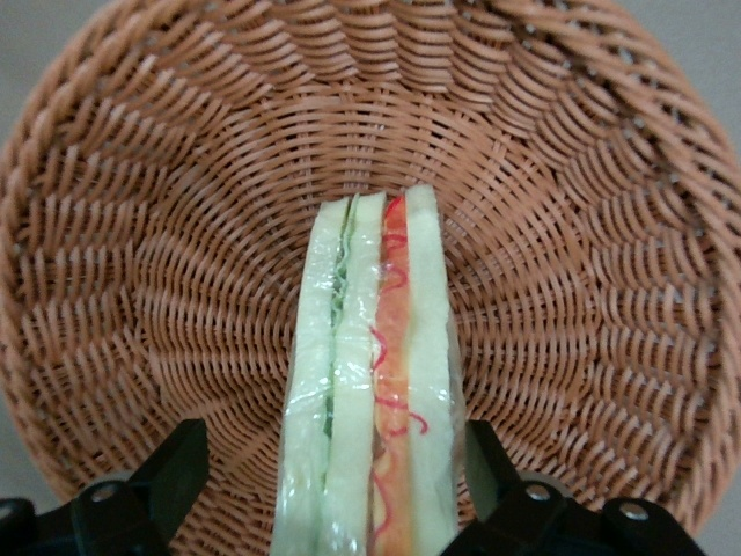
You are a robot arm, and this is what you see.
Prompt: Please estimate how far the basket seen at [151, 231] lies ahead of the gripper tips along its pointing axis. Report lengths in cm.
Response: 5.9 centimeters

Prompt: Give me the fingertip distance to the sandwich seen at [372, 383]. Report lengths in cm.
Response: 3.9 centimeters

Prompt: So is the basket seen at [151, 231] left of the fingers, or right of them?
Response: left

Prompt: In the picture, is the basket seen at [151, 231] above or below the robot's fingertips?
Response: above

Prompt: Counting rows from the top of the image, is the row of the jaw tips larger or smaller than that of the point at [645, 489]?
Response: smaller

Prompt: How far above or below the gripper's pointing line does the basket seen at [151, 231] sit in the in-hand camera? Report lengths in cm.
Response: 6.8 centimeters up

